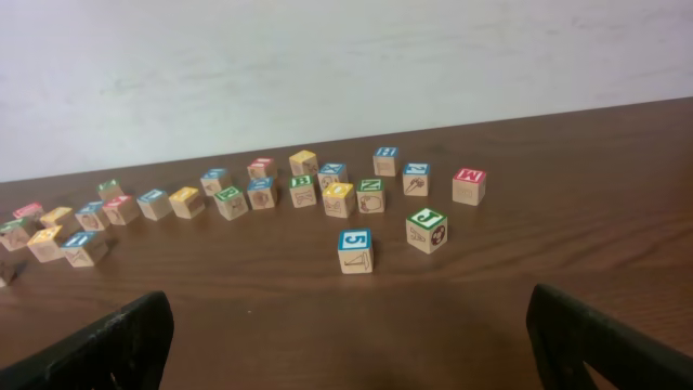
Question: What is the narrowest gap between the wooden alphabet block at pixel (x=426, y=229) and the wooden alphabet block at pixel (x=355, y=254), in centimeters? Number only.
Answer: 4

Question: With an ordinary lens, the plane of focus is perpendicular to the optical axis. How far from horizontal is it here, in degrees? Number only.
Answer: 58

